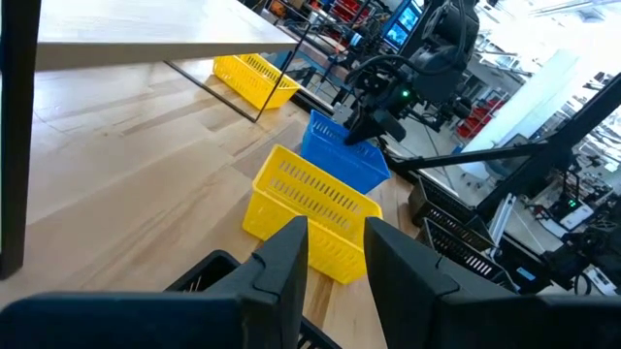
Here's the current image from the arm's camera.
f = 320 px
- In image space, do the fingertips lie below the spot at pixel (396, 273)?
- No
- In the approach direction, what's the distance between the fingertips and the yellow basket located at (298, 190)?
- Approximately 27.4 cm
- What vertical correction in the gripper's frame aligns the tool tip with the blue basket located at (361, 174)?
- 10.5 cm down
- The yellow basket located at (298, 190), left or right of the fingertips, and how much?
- 3.0 cm left
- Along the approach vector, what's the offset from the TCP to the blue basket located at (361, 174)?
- Approximately 36.2 cm
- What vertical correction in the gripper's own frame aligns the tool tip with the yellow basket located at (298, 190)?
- 9.7 cm down
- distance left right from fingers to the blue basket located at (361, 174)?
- 6.3 cm right
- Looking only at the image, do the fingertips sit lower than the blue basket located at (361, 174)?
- Yes
